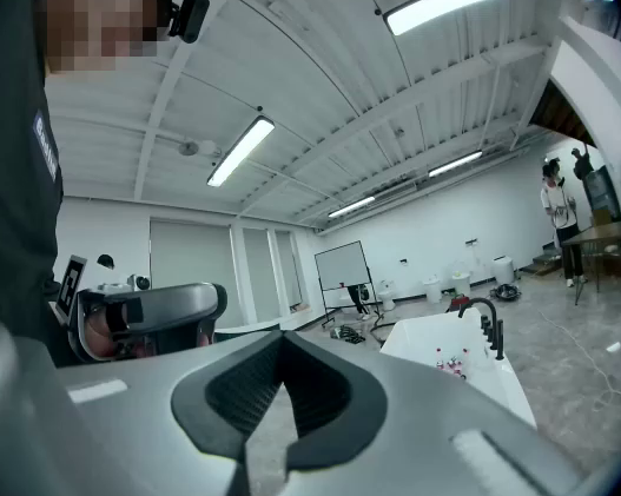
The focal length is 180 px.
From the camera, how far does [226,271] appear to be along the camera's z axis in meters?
3.369

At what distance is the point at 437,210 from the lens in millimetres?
4240

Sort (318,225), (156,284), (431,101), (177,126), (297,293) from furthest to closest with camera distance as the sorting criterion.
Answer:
(318,225) → (297,293) → (156,284) → (431,101) → (177,126)

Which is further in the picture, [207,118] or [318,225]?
[318,225]

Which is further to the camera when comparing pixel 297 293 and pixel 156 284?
pixel 297 293

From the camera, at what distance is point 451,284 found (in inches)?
158.32

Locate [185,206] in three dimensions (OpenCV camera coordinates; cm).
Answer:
(-217.7, -72.8, 263.7)

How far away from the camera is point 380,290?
15.874ft

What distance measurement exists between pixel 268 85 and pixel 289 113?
17.64 inches

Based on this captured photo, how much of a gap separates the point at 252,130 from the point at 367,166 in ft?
8.232

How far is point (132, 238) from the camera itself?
2.045 meters

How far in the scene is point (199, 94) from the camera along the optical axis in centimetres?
115.0

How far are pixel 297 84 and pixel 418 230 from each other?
453.5 cm

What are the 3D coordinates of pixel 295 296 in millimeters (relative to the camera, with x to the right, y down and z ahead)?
(-404, 1320, 4763)

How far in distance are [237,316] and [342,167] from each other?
354.0cm

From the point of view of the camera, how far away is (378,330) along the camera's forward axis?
3.186 metres

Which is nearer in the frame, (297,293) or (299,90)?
(299,90)

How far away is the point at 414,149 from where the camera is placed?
2945mm

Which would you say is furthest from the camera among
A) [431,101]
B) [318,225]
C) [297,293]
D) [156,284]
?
[318,225]

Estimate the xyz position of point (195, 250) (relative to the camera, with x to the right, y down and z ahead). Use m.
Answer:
(-2.174, 0.053, 2.959)

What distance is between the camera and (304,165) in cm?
253.2

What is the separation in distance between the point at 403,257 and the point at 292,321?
3.439m

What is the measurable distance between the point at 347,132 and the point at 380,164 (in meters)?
1.497
